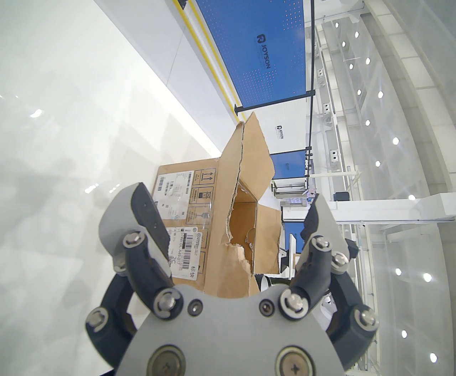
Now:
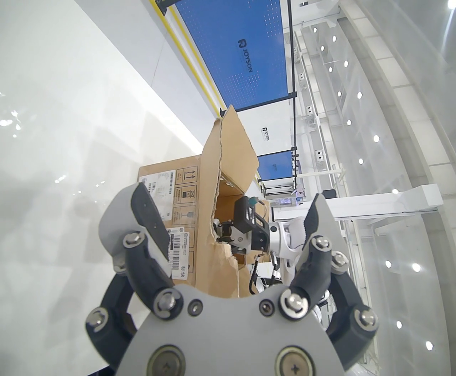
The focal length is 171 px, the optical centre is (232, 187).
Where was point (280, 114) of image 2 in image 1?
[296, 112]
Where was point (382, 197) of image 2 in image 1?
[397, 203]
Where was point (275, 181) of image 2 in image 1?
[287, 180]
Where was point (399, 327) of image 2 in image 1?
[404, 336]
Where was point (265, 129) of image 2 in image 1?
[279, 127]
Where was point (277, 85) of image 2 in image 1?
[295, 82]
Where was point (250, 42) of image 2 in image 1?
[270, 37]
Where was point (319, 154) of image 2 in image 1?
[334, 154]
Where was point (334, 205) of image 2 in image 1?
[346, 208]
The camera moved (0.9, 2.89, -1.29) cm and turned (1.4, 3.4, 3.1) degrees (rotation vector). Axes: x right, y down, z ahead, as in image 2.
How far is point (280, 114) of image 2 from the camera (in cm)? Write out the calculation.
Match in image 1: (296, 112)
Lens distortion: small
Corrected for the turn = (296, 112) rotated by (-1.4, -3.4, -3.1) degrees = (280, 115)
Disparity in y = 115 - 114 = 1 px, too small to triangulate
Depth by eye ≈ 270.2 cm
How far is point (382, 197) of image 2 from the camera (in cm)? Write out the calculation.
Match in image 1: (397, 203)
Lens distortion: too large to triangulate
Depth by eye ≈ 580.7 cm
